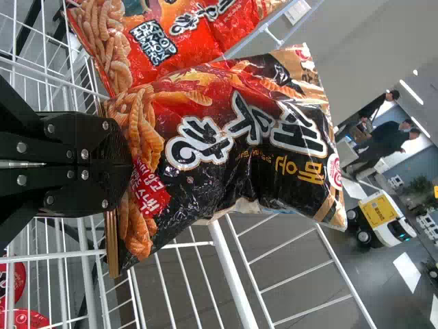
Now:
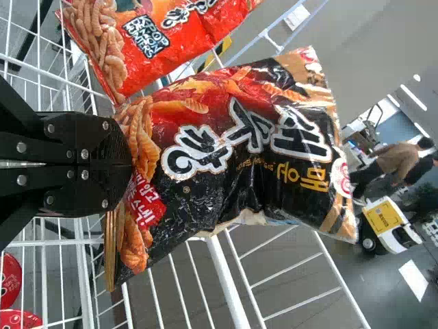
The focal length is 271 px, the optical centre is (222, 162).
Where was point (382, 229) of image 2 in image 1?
[378, 222]
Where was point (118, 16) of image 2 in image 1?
[126, 21]
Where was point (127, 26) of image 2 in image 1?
[135, 31]
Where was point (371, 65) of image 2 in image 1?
[371, 61]
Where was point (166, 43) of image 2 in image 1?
[174, 51]
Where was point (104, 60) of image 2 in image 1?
[109, 65]
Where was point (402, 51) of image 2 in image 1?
[402, 47]
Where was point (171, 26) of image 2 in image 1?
[179, 33]
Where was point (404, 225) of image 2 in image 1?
[399, 218]
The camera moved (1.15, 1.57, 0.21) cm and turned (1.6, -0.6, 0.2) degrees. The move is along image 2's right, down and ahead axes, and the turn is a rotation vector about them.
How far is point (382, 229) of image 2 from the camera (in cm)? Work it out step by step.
Same point in image 1: (378, 222)
Lens distortion: small
With the camera's turn undone = (378, 222) rotated by (-1.6, 0.6, -0.2) degrees = (383, 230)
Parallax in x = 383 - 382 = 1 px, too small to triangulate
Depth ≈ 359.1 cm
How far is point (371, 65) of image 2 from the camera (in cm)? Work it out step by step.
Same point in image 1: (371, 61)
Lens distortion: small
With the camera's turn undone = (371, 61) rotated by (-1.6, 0.6, -0.2) degrees = (373, 68)
Parallax in y = 68 - 65 = 3 px, too small to triangulate
Depth ≈ 146.0 cm
